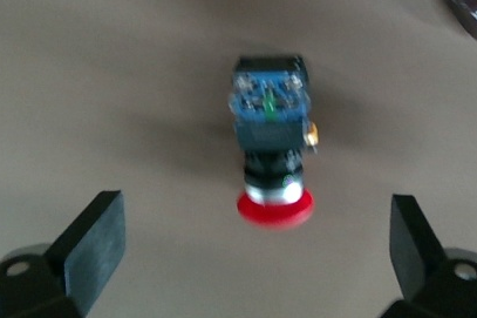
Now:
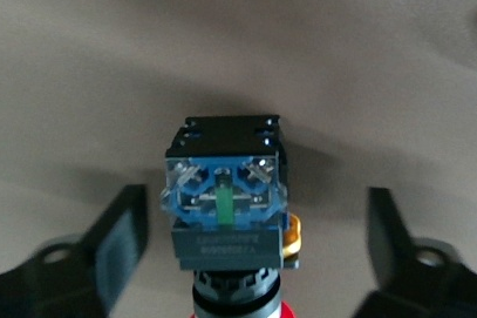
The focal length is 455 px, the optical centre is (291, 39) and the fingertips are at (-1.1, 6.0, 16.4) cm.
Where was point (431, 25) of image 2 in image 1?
out of view
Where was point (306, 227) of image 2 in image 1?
[320, 140]
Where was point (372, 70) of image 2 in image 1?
[363, 26]
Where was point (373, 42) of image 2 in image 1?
[363, 7]
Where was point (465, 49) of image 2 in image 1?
[426, 10]
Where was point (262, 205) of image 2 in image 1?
[293, 105]
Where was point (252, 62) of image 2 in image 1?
[276, 24]
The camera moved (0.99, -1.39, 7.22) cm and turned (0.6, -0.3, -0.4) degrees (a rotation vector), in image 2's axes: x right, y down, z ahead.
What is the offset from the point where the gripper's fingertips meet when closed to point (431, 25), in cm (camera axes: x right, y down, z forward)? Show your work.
In image 1: out of view, so can't triangulate
Depth by eye ~ 14.5 cm
Right of the camera = (x - centre x) * depth / focal length = (431 - 291) * 14.5 / 455 = 4.5 cm
Down from the camera = (y - centre y) * depth / focal length = (25 - 39) * 14.5 / 455 = -0.4 cm
Offset = (right, down, depth) - fingertips = (4.5, -0.4, 14.5) - (-1.1, 6.0, 16.4) = (5.6, -6.4, -1.9) cm
Would the fingertips close on that exact spot? no
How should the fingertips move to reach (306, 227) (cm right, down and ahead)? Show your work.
In image 1: (320, 140)
Lens distortion: small
Corrected for the turn = (320, 140) rotated by (-0.6, 0.3, 0.4) degrees = (322, 145)
Parallax in y = 145 - 227 = -82 px
Pixels from centre = 145 - 39 = 106 px
Depth = (focal length * move down - pixels from centre * move ahead) / parallax = (455 * (-1.39) - 106 * 7.22) / (-82) = (-632.45 - 765.32) / (-82) = -1397.77 / (-82) = 17.0 cm
Right of the camera = (x - centre x) * depth / focal length = (306 - 291) * 17.0 / 455 = 0.6 cm
Down from the camera = (y - centre y) * depth / focal length = (227 - 39) * 17.0 / 455 = 7.0 cm
Offset = (right, down, depth) - fingertips = (0.6, 7.0, 17.0) - (-1.1, 6.0, 16.4) = (1.7, 1.0, 0.6) cm
Would the fingertips close on that exact spot? maybe
